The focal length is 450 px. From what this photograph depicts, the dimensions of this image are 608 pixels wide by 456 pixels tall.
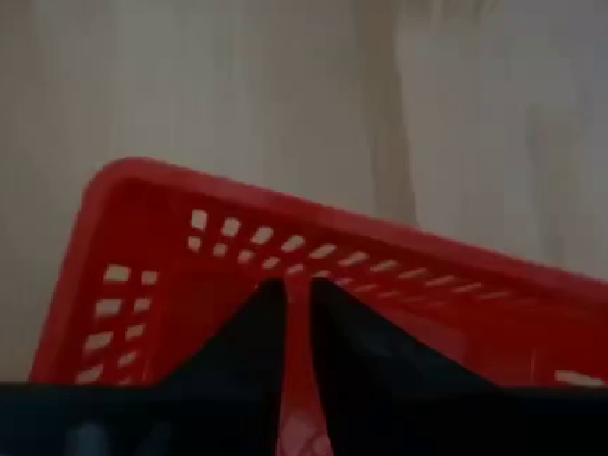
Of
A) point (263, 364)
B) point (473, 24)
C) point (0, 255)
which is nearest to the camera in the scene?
point (263, 364)

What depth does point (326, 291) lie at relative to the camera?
0.319ft

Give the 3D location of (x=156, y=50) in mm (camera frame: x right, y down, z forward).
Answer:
(-50, -61, 149)

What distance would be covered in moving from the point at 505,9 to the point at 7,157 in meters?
0.195

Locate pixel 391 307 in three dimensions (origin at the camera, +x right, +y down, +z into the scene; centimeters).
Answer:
(3.0, 2.8, 15.9)

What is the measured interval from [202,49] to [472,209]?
0.114 m

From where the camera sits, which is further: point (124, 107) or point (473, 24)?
point (473, 24)

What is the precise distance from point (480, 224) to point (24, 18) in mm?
174

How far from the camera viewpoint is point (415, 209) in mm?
168

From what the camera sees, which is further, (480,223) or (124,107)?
(480,223)

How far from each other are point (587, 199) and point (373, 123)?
0.093 m

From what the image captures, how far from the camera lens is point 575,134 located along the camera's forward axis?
0.190m

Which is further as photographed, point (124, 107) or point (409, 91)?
point (409, 91)

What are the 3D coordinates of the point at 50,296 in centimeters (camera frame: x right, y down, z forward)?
(-7.8, 2.1, 13.1)

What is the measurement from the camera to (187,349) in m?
0.142

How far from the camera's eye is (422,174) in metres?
0.170

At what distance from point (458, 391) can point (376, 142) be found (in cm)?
11.9

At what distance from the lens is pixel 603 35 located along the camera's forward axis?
200mm

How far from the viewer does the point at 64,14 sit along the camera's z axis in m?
0.142

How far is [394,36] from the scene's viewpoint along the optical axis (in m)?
0.174

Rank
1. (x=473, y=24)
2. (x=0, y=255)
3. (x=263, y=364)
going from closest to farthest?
(x=263, y=364) → (x=0, y=255) → (x=473, y=24)

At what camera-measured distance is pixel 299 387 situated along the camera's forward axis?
148mm

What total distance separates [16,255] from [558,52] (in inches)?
8.57
